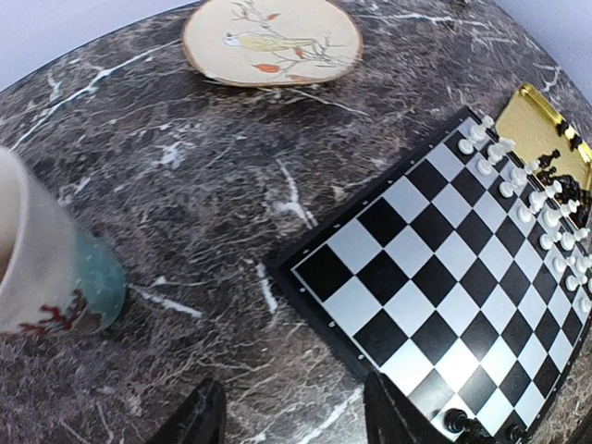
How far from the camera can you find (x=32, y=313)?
11.1 cm

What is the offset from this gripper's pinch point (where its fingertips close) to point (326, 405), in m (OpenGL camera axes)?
(0.026, -0.080, -0.113)

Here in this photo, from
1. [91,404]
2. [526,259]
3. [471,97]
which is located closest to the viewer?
[91,404]

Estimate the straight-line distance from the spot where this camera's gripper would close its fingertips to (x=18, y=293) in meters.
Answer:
0.118

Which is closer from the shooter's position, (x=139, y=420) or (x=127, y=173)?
(x=139, y=420)

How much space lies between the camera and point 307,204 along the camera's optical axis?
0.853 feet

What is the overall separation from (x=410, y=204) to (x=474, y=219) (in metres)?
0.065

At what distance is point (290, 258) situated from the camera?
226 mm

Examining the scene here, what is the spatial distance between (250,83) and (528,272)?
0.314 meters

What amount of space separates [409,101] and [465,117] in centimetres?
6.6

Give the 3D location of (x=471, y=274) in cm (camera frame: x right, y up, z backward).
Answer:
(15.2, -4.2, -23.1)

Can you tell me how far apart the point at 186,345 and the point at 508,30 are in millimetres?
701

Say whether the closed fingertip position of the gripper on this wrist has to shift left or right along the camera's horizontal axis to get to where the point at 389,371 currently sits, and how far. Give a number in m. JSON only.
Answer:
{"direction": "right", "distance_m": 0.070}

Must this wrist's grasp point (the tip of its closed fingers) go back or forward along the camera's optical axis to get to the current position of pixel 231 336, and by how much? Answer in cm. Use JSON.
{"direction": "forward", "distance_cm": 12.7}

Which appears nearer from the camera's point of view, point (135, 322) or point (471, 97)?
point (135, 322)

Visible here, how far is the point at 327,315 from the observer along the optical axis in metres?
0.213

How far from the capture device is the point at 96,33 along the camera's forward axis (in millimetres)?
340

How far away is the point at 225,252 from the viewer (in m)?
0.241

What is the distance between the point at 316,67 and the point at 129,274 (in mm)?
267

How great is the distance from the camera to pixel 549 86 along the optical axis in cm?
37.6

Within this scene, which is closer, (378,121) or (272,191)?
(272,191)

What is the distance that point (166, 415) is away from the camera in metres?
0.193

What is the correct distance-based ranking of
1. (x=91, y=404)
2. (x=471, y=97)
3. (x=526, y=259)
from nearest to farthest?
1. (x=91, y=404)
2. (x=526, y=259)
3. (x=471, y=97)

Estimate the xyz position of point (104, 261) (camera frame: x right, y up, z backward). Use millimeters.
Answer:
(-123, -26, -187)

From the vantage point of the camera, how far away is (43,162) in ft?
0.839

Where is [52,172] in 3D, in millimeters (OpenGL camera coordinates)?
(-234, 50, -253)

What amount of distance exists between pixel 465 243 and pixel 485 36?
40.6cm
